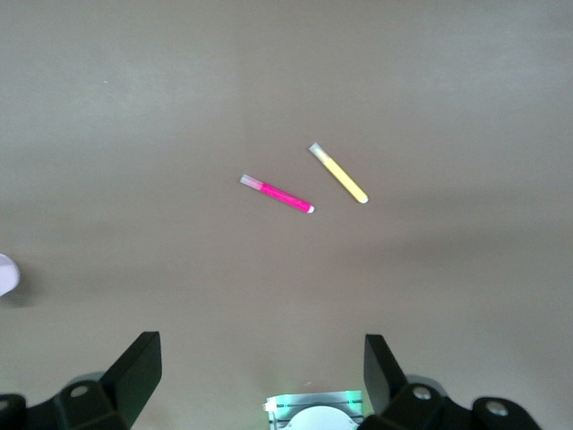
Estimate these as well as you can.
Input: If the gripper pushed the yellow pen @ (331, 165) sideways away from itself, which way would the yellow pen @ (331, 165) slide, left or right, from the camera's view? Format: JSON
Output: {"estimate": "right"}
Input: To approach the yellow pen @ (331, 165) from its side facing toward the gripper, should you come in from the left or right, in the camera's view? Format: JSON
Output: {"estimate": "left"}
